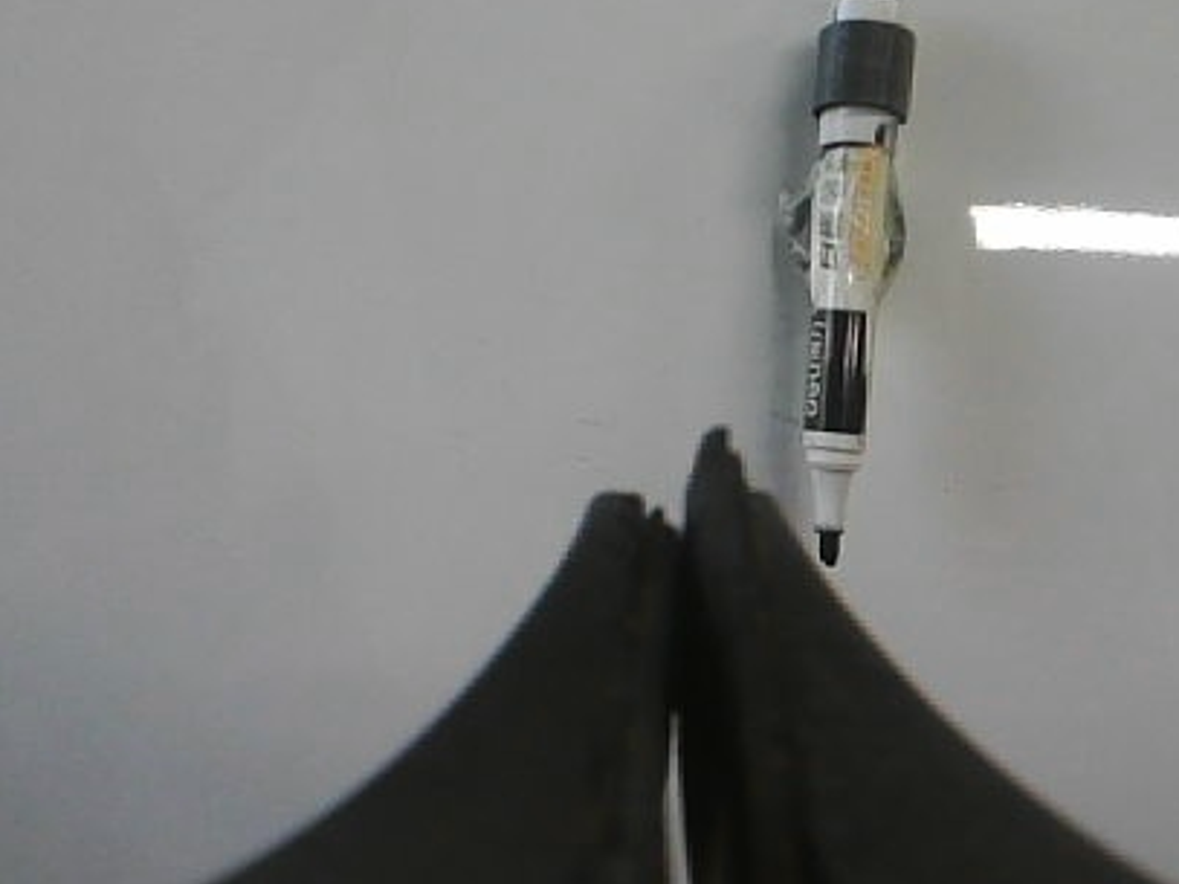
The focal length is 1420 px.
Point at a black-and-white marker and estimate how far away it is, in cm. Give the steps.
Position in the image: (864, 65)
Endpoints: (810, 267), (891, 271)
Size in the image = sqrt((891 - 810)**2 + (271 - 267)**2) = 81 px
True size ~ 2.0 cm
Distance from the camera = focal length * true size / size in the image = 1420 * 2.0 / 81 = 35.1 cm
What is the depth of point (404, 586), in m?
0.348
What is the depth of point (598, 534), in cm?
11.9
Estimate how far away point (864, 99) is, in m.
0.331
